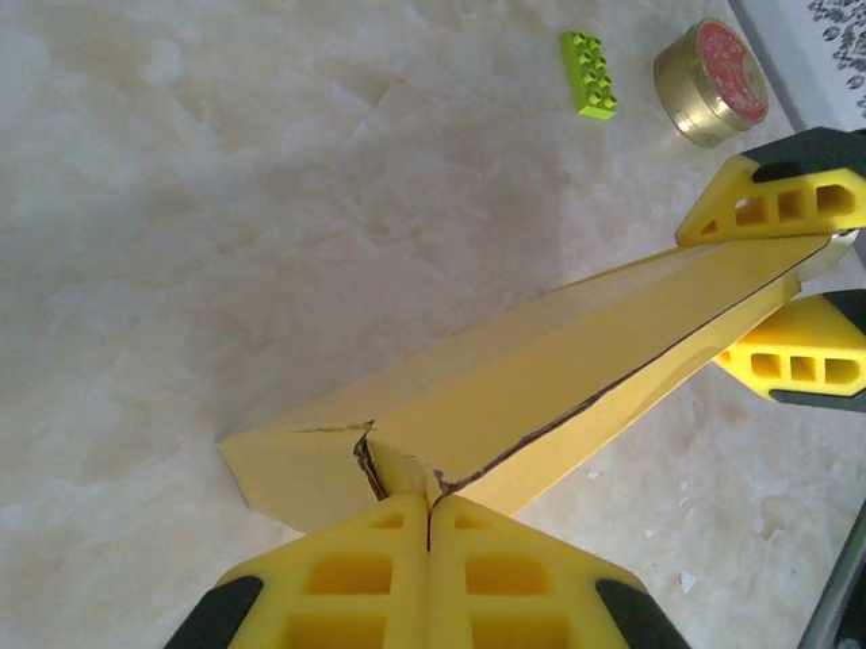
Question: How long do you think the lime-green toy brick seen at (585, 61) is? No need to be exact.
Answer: It's 0.06 m long.

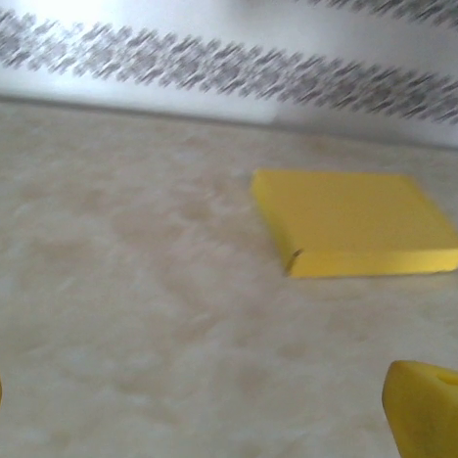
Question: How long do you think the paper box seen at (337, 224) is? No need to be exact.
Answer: It's 0.21 m long.

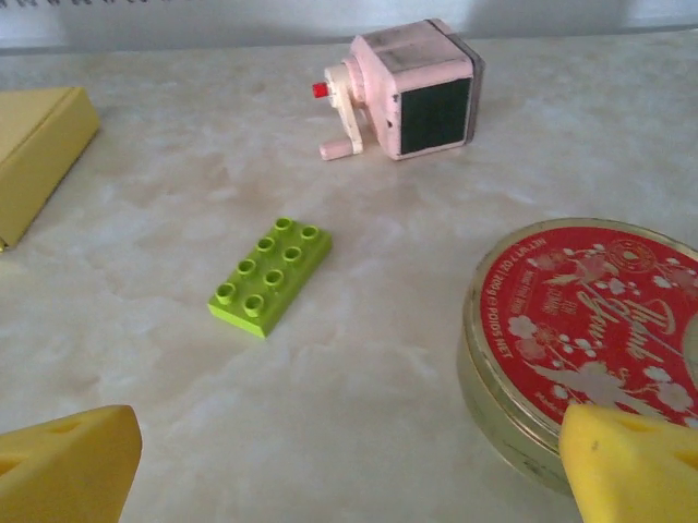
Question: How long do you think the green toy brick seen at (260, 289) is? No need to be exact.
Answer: It's 0.06 m long.

